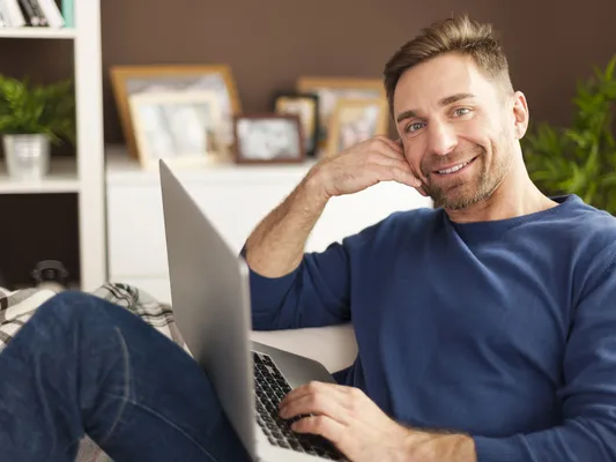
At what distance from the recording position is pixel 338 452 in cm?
154

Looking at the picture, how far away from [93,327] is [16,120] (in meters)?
1.68

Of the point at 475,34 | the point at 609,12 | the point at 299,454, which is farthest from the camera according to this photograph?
the point at 609,12

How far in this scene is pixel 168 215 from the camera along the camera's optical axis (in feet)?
5.72

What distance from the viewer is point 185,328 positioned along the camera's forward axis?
1.80 meters

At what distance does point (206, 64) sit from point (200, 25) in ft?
0.45

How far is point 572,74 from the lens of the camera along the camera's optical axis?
3.83 meters

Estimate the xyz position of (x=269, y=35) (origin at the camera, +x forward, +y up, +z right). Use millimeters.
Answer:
(3557, 718, -140)

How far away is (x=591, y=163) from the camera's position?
3.33 meters

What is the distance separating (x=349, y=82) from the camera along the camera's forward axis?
352 cm

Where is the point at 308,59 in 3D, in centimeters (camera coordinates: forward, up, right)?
(360, 64, 0)

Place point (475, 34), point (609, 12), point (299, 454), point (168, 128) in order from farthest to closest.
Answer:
point (609, 12) > point (168, 128) > point (475, 34) > point (299, 454)

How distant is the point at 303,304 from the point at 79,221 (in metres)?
1.50

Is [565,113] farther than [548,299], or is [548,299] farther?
[565,113]

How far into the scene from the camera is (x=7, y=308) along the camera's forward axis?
204 cm

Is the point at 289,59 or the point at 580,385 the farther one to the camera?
the point at 289,59

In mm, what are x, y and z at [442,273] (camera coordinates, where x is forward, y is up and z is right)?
(1792, -78, 248)

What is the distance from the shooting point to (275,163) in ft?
10.6

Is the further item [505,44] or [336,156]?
[505,44]

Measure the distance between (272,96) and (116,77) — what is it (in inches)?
23.3

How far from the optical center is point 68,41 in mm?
3379

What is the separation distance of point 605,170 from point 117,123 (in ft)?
6.01

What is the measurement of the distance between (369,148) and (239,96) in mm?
1742
